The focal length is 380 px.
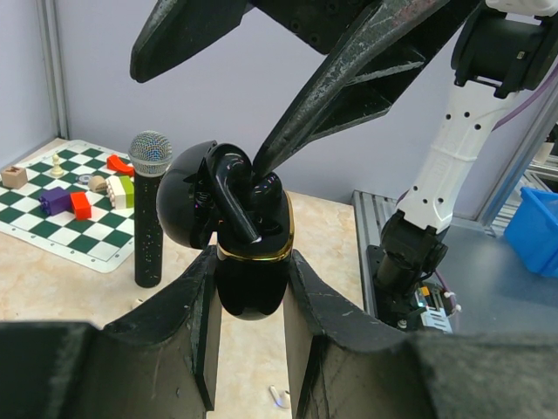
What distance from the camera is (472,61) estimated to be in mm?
449

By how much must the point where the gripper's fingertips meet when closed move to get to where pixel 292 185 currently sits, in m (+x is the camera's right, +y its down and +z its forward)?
(0.042, -0.077, 0.759)

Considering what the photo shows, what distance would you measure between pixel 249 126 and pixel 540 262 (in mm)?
639

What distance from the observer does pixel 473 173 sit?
851 millimetres

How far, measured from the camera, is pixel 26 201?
2.079ft

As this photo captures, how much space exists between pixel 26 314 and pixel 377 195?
0.732 metres

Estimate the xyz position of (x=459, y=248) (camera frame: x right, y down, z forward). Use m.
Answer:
(0.363, 0.079, 0.790)

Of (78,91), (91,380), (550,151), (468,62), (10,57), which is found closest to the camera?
(91,380)

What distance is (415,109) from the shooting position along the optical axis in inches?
31.07

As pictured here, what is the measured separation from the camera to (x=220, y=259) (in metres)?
0.126

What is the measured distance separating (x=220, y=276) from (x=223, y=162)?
38mm

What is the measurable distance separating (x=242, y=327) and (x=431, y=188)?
1.031 feet

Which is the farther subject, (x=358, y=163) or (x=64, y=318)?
(x=358, y=163)

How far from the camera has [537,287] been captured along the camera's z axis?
28.68 inches

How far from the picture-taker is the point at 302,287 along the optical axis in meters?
0.101

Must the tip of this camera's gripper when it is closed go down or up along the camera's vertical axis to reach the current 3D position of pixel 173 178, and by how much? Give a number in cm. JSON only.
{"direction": "up", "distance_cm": 3.0}

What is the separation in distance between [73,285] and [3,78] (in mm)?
465

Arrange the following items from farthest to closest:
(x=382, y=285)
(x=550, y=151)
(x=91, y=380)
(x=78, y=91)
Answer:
(x=550, y=151), (x=78, y=91), (x=382, y=285), (x=91, y=380)

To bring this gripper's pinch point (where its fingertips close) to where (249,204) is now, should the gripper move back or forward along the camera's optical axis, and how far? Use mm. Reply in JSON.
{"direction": "back", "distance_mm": 26}

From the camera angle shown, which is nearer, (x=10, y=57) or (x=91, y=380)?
(x=91, y=380)

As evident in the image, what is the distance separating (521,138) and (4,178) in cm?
101.1

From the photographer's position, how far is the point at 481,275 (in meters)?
0.729

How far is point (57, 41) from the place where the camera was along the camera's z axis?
30.73 inches

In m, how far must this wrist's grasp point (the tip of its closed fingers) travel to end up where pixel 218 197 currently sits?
0.038

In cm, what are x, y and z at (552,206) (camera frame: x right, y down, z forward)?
(56.3, -0.6, 81.6)

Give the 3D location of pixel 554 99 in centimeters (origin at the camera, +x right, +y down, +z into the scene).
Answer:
(52.1, -20.9, 74.8)

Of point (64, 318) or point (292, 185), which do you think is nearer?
point (64, 318)
